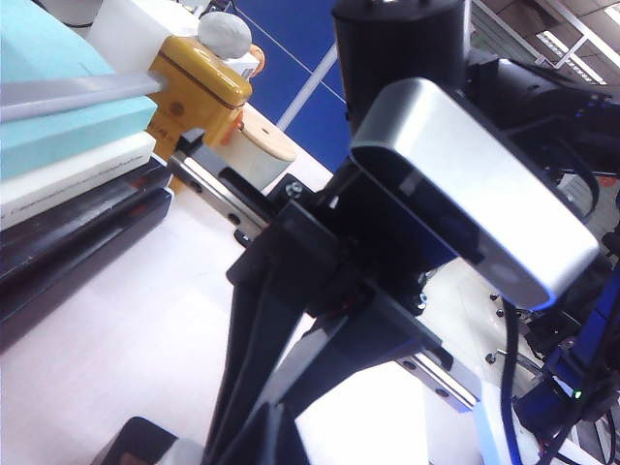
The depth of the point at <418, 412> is 17.7 in.
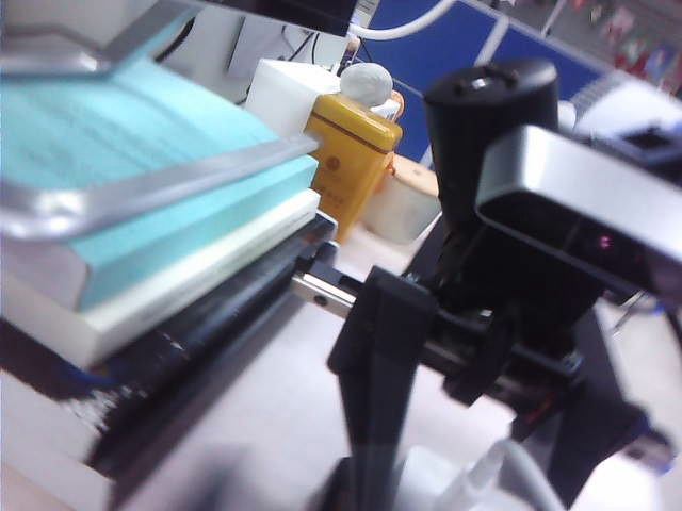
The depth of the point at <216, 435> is 10.0 in.
